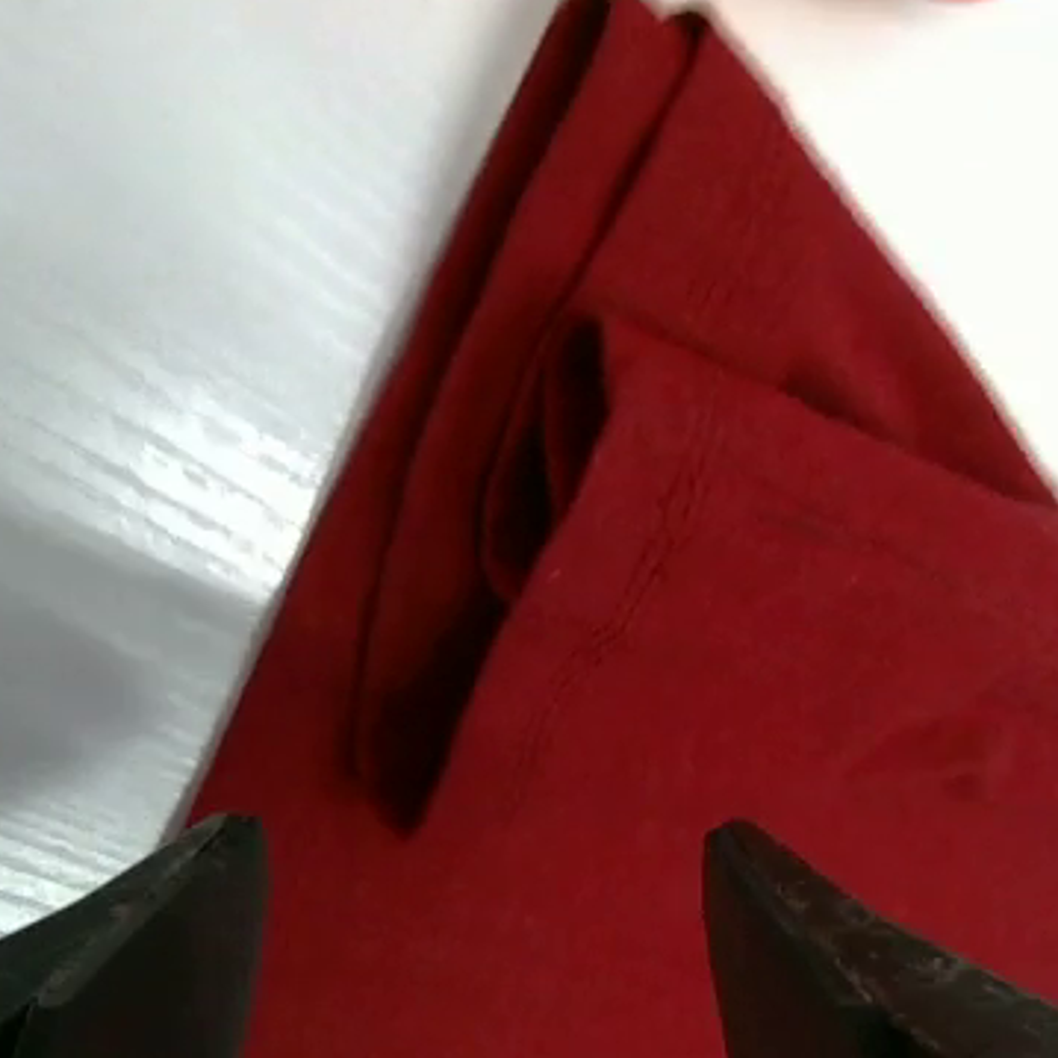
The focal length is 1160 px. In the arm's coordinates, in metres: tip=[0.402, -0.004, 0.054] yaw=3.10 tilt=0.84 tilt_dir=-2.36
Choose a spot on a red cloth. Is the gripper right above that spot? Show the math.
Red cloth: at (688, 546)
Where the gripper would land: (333, 743)
Error right in the image ≈ 0.056 m
Error up in the image ≈ 0.027 m
Image right, in the arm's axes = (cos(yaw), sin(yaw)) = (cos(3.10), sin(3.10)) = (-0.999, 0.042)
Image up, in the arm's axes = (-sin(yaw), cos(yaw)) = (-0.042, -0.999)
Move = error right × image right + error up × image up = 0.056 × (-0.999, 0.042) + 0.027 × (-0.042, -0.999) = (-0.057, -0.025) m
New position = tip + move = (0.402, -0.004) + (-0.057, -0.025) = (0.345, -0.029) m
Distance to move = √((-0.057)² + (-0.025)²) = 0.062 m
Lined up (within 0.02 m)? 0.062 ≥ 0.02, so no
